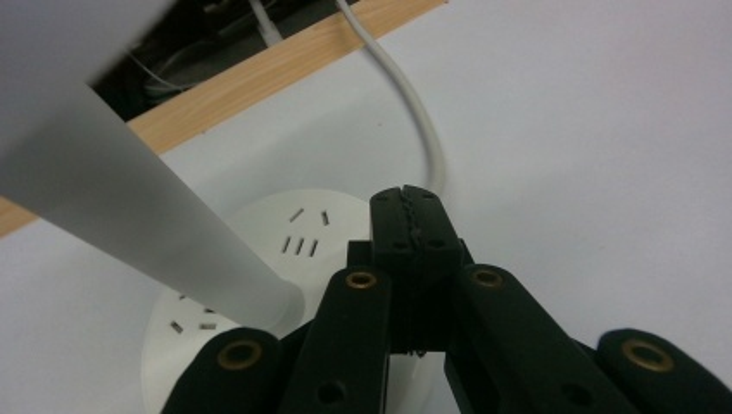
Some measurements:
Query: Give the pixel coordinates of a slanted white stem.
Result: (130, 214)
Query: The spot at pixel (572, 194) and the spot at pixel (97, 323): which of them is farther from the lens?
Result: spot at pixel (97, 323)
Query: What depth would a depth sensor at the camera report for the spot at pixel (494, 304) in centimeters? Number only.
Result: 6.6
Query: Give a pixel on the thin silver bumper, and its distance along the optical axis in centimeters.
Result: No thin silver bumper visible
